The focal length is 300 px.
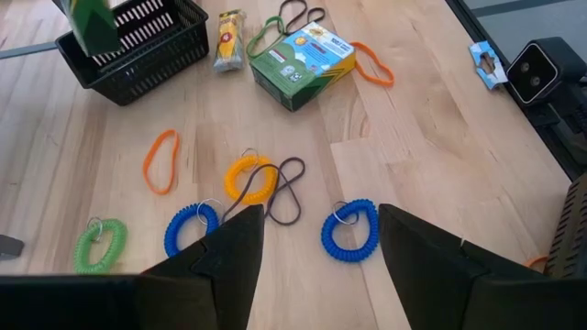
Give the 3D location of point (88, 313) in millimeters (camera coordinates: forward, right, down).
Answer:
(35, -25, 17)

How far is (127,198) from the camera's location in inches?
11.72

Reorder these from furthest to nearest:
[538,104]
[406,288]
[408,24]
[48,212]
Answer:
[408,24]
[48,212]
[538,104]
[406,288]

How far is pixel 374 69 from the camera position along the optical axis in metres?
0.341

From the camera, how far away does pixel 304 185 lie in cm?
28.3

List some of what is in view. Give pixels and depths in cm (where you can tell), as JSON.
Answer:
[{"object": "small yellow packet", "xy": [227, 38], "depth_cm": 35.3}, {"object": "yellow coil", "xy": [249, 180], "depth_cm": 28.9}, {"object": "blue coil band", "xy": [348, 231]}, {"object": "green coil", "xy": [98, 246], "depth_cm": 27.7}]

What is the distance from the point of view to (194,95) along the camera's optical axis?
353mm

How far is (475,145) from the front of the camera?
0.283 m

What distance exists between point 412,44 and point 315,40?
0.118 meters

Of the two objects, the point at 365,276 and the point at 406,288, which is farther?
the point at 365,276

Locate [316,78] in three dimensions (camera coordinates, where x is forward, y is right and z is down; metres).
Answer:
(0.311, 0.022, -0.093)

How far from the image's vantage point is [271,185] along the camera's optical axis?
284 millimetres

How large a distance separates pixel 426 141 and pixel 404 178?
0.047 m

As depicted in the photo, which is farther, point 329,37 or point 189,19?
point 189,19

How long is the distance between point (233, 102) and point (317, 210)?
163 millimetres

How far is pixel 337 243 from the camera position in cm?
25.3

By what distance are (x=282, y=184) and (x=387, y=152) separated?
0.107m

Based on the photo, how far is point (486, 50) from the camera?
325mm
